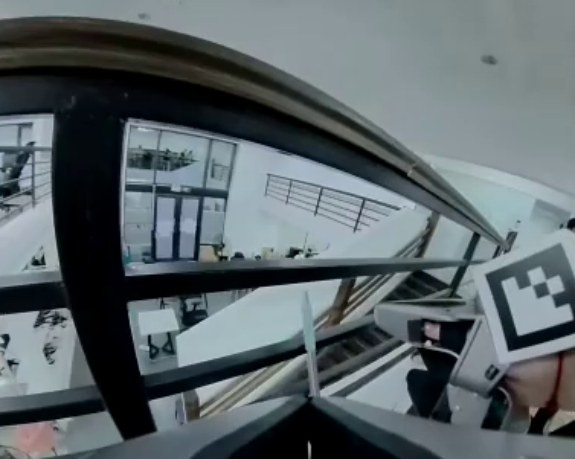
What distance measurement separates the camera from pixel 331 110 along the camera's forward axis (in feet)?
0.865

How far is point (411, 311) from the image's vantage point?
176 mm

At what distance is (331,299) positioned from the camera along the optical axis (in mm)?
2797

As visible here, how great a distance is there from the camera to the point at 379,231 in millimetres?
3233

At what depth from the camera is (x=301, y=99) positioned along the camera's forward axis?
239 millimetres

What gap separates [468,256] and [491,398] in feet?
4.112

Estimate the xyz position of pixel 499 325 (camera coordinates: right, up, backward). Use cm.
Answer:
(12.8, -5.1, -9.9)

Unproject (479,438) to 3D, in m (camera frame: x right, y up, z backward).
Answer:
(0.061, -0.062, -0.039)

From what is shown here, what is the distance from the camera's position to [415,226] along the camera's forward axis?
3545mm

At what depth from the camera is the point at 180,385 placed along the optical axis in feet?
0.928

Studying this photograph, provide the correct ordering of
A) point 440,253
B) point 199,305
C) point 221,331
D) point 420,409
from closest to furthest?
point 420,409 < point 221,331 < point 440,253 < point 199,305

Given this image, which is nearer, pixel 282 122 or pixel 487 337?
pixel 487 337

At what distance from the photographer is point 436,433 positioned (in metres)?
0.047

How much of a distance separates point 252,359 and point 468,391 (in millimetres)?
344

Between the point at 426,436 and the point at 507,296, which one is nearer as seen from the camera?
the point at 426,436

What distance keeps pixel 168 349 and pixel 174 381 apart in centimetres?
439.2

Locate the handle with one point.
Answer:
(305, 331)

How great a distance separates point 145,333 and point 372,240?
12.922 ft
